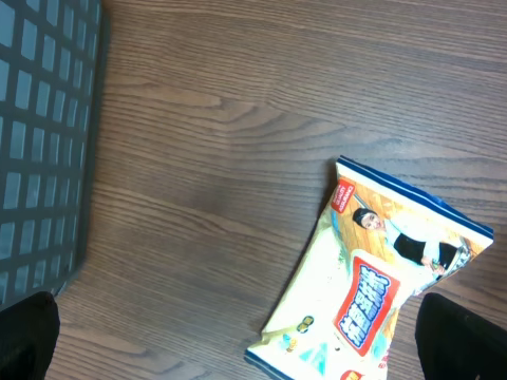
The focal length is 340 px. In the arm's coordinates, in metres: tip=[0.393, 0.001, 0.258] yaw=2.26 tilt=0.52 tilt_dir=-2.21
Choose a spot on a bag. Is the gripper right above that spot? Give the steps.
Bag: pixel (393, 242)
Where the gripper would land: (264, 234)
Offset right in the image ≈ 0.109 m
Offset up in the image ≈ 0.001 m
Image right, in the arm's axes = (cos(yaw), sin(yaw)) = (cos(2.26), sin(2.26)) = (-0.636, 0.772)
Image up, in the arm's axes = (-sin(yaw), cos(yaw)) = (-0.772, -0.636)
Move = offset right · image right + offset up · image up = 0.109 · (-0.636, 0.772) + 0.001 · (-0.772, -0.636) = (-0.070, 0.084) m
Target = tip + move = (0.393, 0.001) + (-0.070, 0.084) = (0.323, 0.085) m
Length of the move = √((-0.070)² + 0.084²) = 0.109 m
Lined up (within 0.02 m)? 0.109 ≥ 0.02, so no
